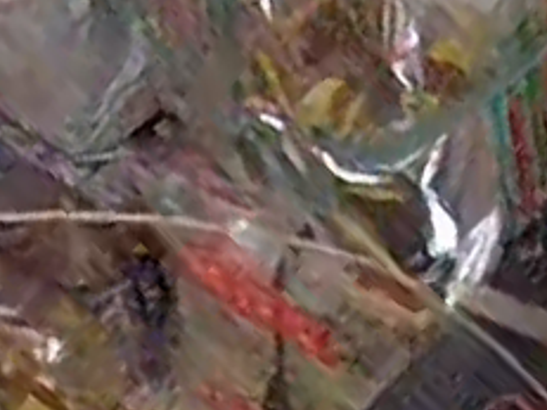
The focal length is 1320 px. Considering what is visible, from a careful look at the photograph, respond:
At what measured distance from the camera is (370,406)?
1.124 m

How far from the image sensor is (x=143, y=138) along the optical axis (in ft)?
4.181

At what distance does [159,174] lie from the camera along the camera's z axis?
1.278 m

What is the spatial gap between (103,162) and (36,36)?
0.136 metres

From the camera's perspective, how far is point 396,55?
0.916 metres

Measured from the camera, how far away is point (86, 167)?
1.308m

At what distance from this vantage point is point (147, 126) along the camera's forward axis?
1.265 meters

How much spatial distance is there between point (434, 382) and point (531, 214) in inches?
6.79

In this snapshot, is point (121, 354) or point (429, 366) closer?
point (429, 366)

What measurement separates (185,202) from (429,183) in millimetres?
317

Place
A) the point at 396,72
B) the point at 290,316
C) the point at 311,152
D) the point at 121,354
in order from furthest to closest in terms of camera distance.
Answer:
the point at 121,354 > the point at 290,316 > the point at 311,152 > the point at 396,72

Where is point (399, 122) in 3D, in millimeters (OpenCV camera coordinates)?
(93, -61, 970)

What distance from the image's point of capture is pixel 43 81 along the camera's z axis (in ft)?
4.197

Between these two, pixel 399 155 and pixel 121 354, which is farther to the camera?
pixel 121 354

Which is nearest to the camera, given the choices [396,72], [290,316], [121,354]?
[396,72]

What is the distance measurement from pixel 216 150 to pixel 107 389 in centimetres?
48.4

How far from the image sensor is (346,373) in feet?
3.867

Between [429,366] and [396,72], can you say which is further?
[429,366]

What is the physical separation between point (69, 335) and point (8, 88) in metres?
0.366

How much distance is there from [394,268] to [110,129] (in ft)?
1.157

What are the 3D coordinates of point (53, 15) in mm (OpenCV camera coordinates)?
(-198, -172, 1227)

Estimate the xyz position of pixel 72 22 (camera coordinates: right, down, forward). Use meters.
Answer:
(-0.181, -0.165, 1.222)

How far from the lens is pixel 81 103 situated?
1.272 metres
